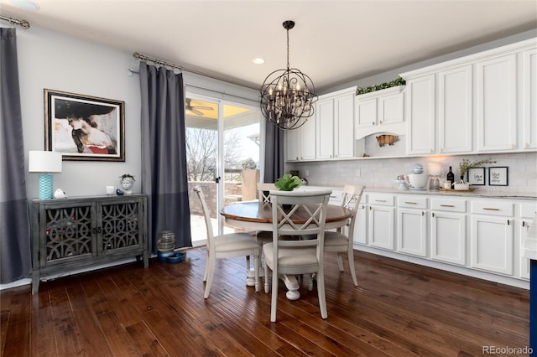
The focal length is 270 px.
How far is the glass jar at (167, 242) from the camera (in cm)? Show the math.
Endpoints: (165, 230), (165, 252)
Actual size ≈ 28.3 cm
Size in the image = 252 - 230 = 22 px
Distance from the camera = focal length * actual size / size in the image = 270 * 28.3 / 22 = 347.3 cm
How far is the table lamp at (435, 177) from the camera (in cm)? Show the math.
Endpoints: (434, 161), (434, 189)
Actual size ≈ 38.2 cm
Size in the image = 189 - 161 = 28 px
Distance from the camera = focal length * actual size / size in the image = 270 * 38.2 / 28 = 368.4 cm
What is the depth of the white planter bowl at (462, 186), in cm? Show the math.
Endpoints: (453, 186), (469, 186)
Actual size ≈ 19.3 cm
Size in the image = 469 - 453 = 16 px
Distance from the camera = focal length * actual size / size in the image = 270 * 19.3 / 16 = 325.7 cm
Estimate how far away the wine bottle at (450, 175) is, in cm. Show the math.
Endpoints: (451, 166), (451, 188)
Actual size ≈ 28.4 cm
Size in the image = 188 - 166 = 22 px
Distance from the camera = focal length * actual size / size in the image = 270 * 28.4 / 22 = 348.5 cm
